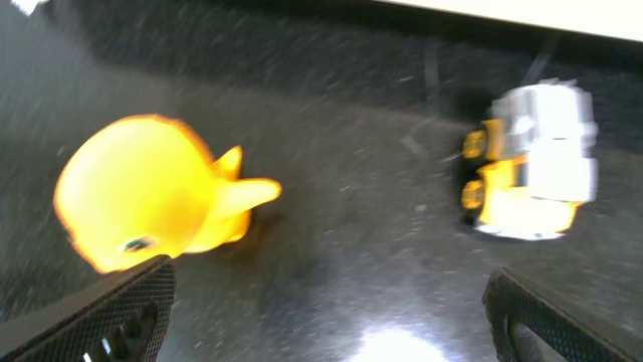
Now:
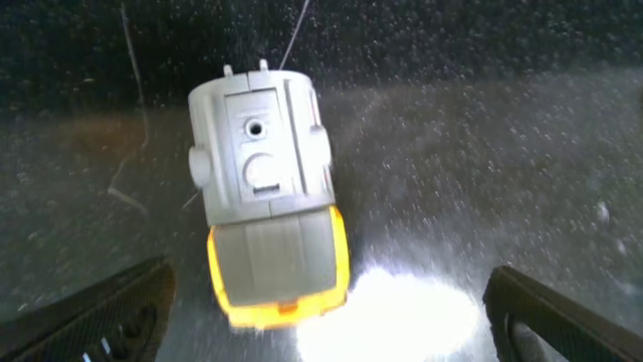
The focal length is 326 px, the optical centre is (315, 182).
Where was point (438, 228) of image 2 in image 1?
[608, 226]
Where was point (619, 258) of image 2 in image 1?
out of view
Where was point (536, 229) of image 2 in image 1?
out of view
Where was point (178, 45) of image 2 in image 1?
[454, 72]
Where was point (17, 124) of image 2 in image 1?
[362, 91]
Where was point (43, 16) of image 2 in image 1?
[385, 41]
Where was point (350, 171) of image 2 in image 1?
hidden
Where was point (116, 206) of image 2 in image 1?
[406, 149]
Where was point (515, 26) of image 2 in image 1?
out of view
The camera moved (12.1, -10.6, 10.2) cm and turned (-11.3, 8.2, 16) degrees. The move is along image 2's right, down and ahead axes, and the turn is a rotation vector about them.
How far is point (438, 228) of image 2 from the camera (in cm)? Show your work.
In image 1: (608, 226)
Lens distortion: small
Corrected for the turn = (608, 226) rotated by (11.3, -8.2, -16) degrees = (529, 92)
Disparity in y = 92 - 228 = -136 px
Pixels from centre = 92 - 182 = -90 px
Depth = (focal length * move down - pixels from centre * move ahead) / disparity = (326 * (-10.6) - (-90) * 10.2) / (-136) = (-3455.6 - (-918)) / (-136) = -2537.6 / (-136) = 18.7 cm
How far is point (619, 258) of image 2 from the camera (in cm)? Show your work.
In image 1: out of view, so can't triangulate
Depth ≈ 19.9 cm
